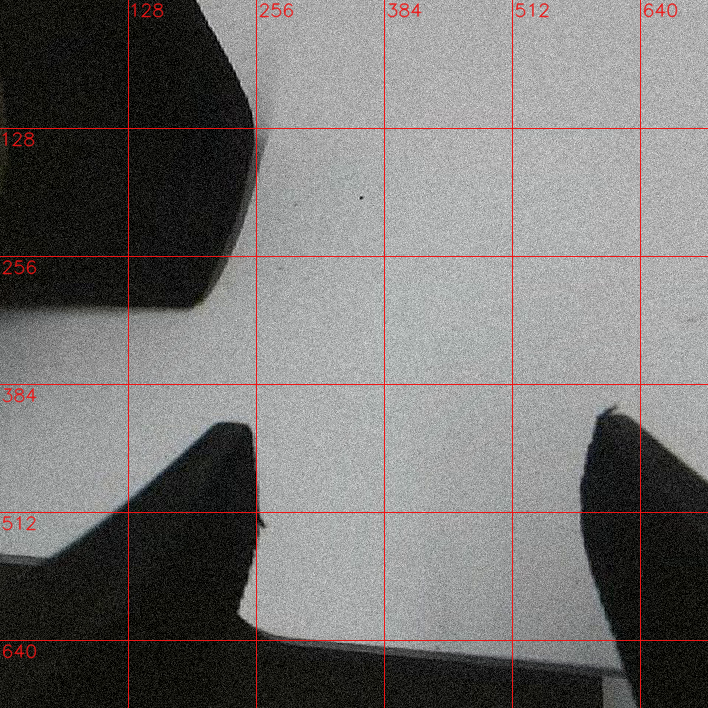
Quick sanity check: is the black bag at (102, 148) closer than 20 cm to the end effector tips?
No
